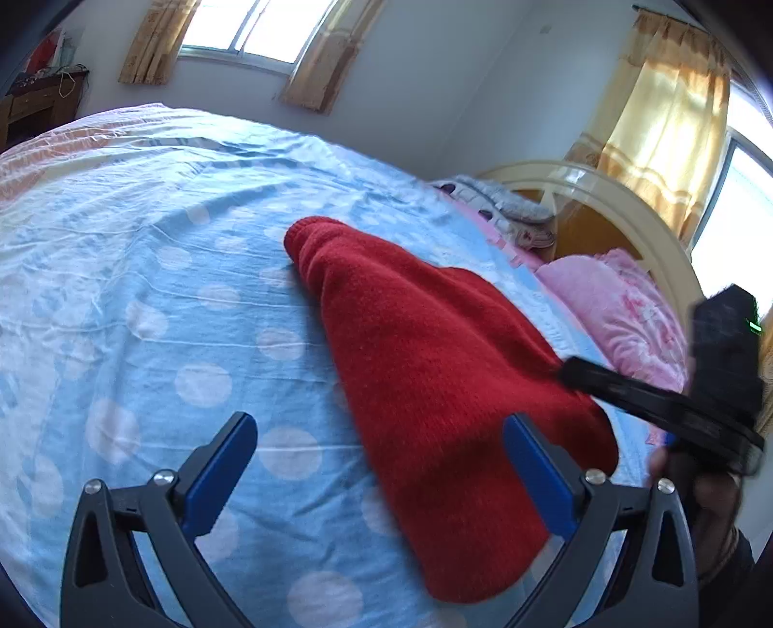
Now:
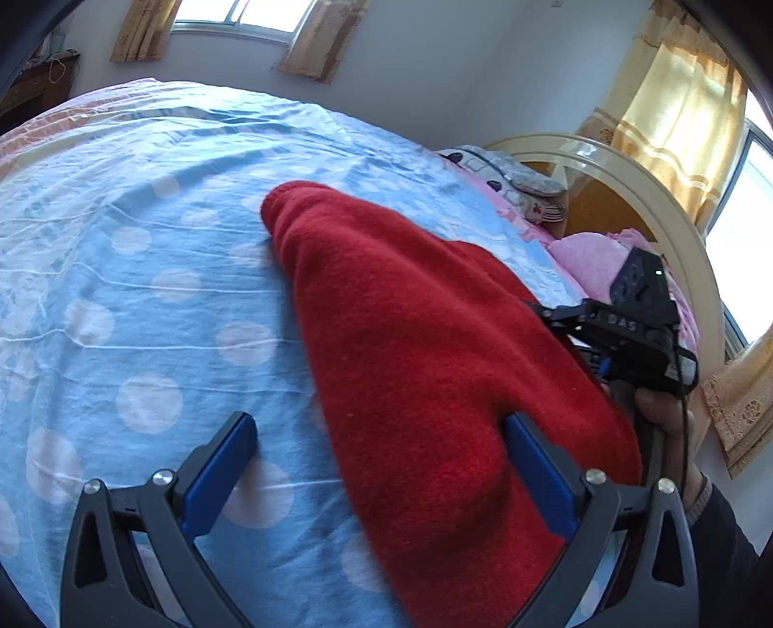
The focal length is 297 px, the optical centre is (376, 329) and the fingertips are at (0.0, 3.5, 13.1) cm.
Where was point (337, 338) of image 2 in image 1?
[355, 338]
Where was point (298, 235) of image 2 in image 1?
[324, 261]
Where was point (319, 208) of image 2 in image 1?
[337, 240]
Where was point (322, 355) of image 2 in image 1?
[345, 352]
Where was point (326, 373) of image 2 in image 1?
[347, 367]
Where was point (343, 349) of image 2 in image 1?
[360, 348]
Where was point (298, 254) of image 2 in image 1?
[324, 275]
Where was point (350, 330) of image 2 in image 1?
[365, 331]
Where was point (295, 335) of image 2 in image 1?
[319, 340]
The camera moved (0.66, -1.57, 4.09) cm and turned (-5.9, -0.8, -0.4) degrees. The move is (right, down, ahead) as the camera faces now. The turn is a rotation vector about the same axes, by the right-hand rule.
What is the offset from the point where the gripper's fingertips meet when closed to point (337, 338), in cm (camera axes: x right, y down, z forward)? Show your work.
Match in image 1: (355, 338)
Lens distortion: small
Corrected for the turn = (355, 338) rotated by (5.9, 0.8, 0.4) degrees = (359, 307)
Disparity in y = 307 - 338 = -31 px
Pixels from centre = 307 - 329 = -22 px
Depth = (focal length * move down - pixels from centre * move ahead) / disparity = (297 * (-1.57) - (-22) * 4.09) / (-31) = (-466.29 - (-89.98)) / (-31) = -376.31 / (-31) = 12.1 cm
Right of the camera = (x - centre x) * depth / focal length = (337 - 376) * 12.1 / 297 = -1.6 cm
Down from the camera = (y - centre y) * depth / focal length = (338 - 329) * 12.1 / 297 = 0.4 cm
From the fingertips = (right, down, depth) - fingertips = (-1.6, 0.4, 12.1) - (0.0, 3.5, 13.1) = (-1.6, -3.1, -1.0) cm
If I closed now, would that point be between the fingertips? no
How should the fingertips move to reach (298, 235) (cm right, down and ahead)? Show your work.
Match in image 1: (324, 261)
Lens distortion: small
Corrected for the turn = (324, 261) rotated by (5.9, 0.8, 0.4) degrees = (327, 228)
Disparity in x = 327 - 298 = 29 px
Pixels from centre = 327 - 376 = -49 px
Depth = (focal length * move right - pixels from centre * move ahead) / disparity = (297 * 0.66 - (-49) * 4.09) / 29 = (196.02 - (-200.41)) / 29 = 396.43 / 29 = 13.7 cm
Right of the camera: about -3.8 cm
Down from the camera: about -4.6 cm
From the fingertips = (right, down, depth) - fingertips = (-3.8, -4.6, 13.7) - (0.0, 3.5, 13.1) = (-3.8, -8.1, 0.6) cm
If I closed now, would that point be between the fingertips? no
